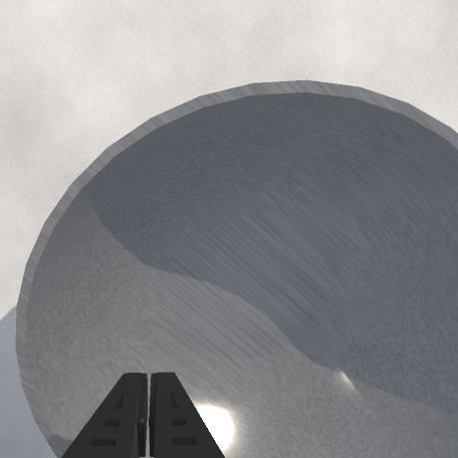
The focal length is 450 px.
[request] What planar nudge makes the fingers point straight at the spot at column 47, row 437?
A. 1.4 inches to the right, 1.5 inches up
B. 1.4 inches to the left, 1.5 inches down
C. 1.4 inches to the right, 1.5 inches down
D. 1.4 inches to the left, 1.5 inches up
[reply] B.
[request] Is the bowl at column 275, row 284 to the gripper's left or to its right?
A. right
B. left
[reply] A.
[request] How long is a straight line from the fingertips to the spot at column 152, row 365?
A. 3.2 inches
B. 5.8 inches
[reply] A.
[request] Along the gripper's forward direction, how far do the fingertips have left to the bowl?
A. 3.1 inches
B. 1.8 inches
C. 1.0 inches
D. 0.6 inches
[reply] A.
[request] Along the gripper's axis, how far is the spot at column 47, row 437 ahead of the jaws?
A. 0.3 inches
B. 0.6 inches
C. 1.1 inches
[reply] C.
